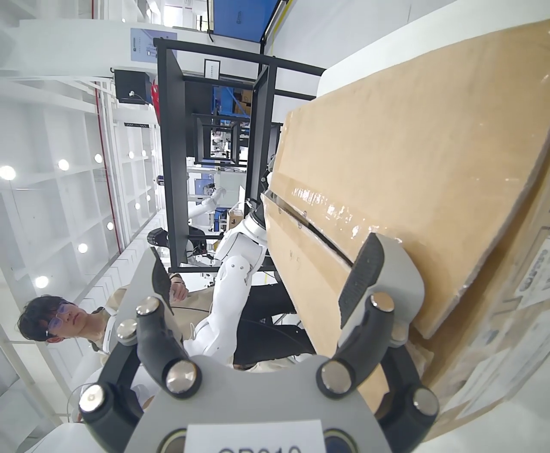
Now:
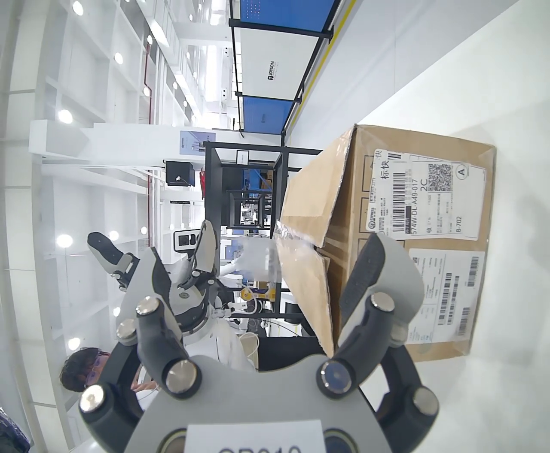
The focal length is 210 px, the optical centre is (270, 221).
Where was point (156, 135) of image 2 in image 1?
[102, 34]
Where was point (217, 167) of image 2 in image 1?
[177, 80]
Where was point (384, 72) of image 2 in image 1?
out of view
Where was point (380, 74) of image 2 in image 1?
out of view
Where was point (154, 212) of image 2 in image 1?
[108, 137]
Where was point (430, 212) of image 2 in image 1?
out of view
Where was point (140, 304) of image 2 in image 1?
on the gripper
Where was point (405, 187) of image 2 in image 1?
out of view
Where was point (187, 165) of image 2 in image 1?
[142, 76]
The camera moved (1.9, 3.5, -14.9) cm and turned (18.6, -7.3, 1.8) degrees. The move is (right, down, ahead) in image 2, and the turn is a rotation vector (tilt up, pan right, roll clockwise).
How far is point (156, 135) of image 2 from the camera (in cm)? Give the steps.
Same point in image 1: (102, 34)
Lens distortion: too large to triangulate
Depth by eye ≈ 368.2 cm
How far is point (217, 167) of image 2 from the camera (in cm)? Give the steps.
Same point in image 1: (177, 80)
Lens distortion: too large to triangulate
Depth by eye ≈ 100.7 cm
